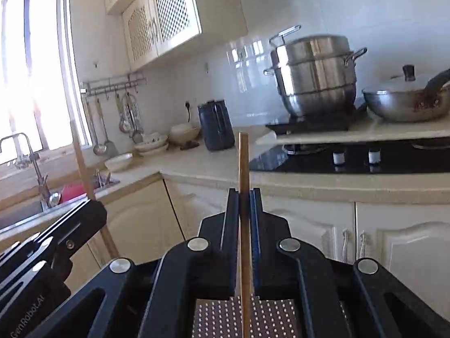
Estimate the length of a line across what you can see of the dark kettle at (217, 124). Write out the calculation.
Actual span ≈ 14.0 cm
Endpoints: (201, 128), (230, 122)
Span in the image = √((230 − 201)² + (128 − 122)²) = 30 px
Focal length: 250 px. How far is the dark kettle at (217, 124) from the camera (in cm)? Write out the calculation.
Depth = focal length × actual span ÷ span in the image = 250 × 14.0 ÷ 30 = 116.7 cm
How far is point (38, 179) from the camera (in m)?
0.943
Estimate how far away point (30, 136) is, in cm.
107.6
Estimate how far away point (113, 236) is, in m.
0.849
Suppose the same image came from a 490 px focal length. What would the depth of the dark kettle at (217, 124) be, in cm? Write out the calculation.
Depth = focal length × actual span ÷ span in the image = 490 × 14.0 ÷ 30 = 228.7 cm
